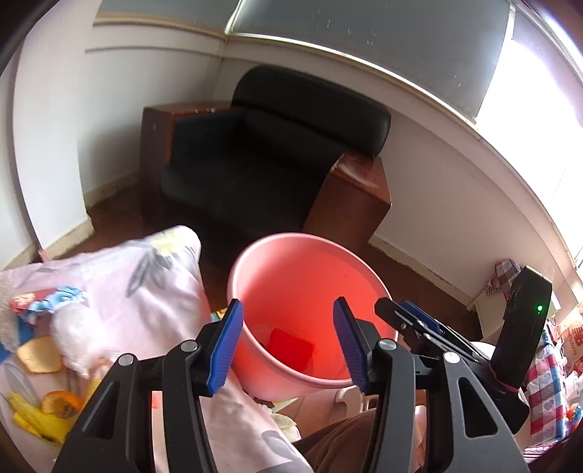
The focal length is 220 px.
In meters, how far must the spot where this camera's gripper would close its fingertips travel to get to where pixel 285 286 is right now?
0.252

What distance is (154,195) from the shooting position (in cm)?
77.5

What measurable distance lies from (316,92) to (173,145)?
2.288 ft

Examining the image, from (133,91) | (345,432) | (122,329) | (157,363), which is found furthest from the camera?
(133,91)

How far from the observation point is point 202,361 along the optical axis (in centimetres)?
6.9

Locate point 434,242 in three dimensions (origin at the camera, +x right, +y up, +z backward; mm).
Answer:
(918, 29, -1220)

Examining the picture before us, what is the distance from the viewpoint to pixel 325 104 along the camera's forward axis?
890 mm

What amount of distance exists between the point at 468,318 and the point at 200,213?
1.823 meters

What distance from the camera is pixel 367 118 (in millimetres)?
866

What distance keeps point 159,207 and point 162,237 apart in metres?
0.652

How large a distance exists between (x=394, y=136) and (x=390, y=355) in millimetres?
1230

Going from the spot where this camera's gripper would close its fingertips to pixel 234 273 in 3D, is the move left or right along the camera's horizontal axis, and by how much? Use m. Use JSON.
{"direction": "left", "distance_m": 0.061}

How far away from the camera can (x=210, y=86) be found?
116.2 centimetres

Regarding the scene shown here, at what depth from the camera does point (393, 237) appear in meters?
1.326

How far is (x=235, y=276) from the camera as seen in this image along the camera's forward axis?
0.237 metres

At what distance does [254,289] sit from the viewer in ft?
1.107

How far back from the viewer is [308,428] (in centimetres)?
53.4

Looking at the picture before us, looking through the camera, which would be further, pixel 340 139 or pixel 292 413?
pixel 340 139

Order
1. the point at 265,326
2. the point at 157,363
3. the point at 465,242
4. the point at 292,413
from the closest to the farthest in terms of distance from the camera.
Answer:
the point at 157,363 → the point at 265,326 → the point at 292,413 → the point at 465,242

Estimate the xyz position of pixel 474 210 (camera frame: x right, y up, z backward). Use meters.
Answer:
(1.106, 0.221, -0.995)

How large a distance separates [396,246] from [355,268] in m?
1.166

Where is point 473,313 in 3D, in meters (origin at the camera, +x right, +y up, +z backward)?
(1.436, -0.521, -1.267)

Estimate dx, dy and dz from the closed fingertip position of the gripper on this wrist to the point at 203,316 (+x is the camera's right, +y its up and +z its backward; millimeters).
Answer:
(-93, -40, -91)

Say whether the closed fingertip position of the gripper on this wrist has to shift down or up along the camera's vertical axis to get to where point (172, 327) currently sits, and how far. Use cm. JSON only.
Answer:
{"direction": "down", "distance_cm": 4.8}

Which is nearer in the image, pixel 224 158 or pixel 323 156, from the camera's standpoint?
pixel 224 158

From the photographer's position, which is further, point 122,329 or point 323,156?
point 323,156

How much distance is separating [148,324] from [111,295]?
0.061m
